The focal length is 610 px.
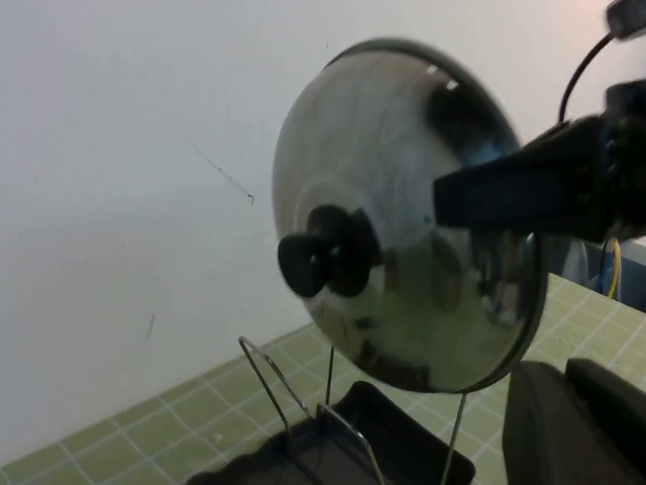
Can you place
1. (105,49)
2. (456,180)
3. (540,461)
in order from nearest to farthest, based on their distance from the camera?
(540,461) < (456,180) < (105,49)

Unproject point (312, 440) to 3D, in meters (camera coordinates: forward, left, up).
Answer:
(0.589, 0.006, -0.183)

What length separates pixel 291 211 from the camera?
0.408 metres

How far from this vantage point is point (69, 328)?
50.8 centimetres

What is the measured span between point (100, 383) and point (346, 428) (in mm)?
237

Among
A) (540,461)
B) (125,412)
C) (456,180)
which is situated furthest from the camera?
(125,412)

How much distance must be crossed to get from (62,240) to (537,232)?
35.0 centimetres

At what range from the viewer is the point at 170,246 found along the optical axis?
54.2cm

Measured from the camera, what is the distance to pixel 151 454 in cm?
56.3

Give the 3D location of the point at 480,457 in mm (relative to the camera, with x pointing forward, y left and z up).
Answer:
(594, -156, -200)

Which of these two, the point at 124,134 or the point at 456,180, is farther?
the point at 124,134

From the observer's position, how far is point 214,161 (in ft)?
1.762

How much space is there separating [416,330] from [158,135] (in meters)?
0.265

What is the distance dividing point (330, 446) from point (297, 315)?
6.72 inches

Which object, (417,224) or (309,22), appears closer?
(417,224)

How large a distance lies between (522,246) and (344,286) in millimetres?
111

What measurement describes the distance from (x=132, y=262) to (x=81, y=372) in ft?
0.354

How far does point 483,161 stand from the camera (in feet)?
0.963

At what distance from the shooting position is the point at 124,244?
0.509 meters

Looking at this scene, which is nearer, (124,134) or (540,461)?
(540,461)

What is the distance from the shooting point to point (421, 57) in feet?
1.049

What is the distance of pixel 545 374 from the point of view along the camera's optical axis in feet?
0.339

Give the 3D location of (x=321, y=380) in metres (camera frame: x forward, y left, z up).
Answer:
(0.682, -0.003, -0.145)
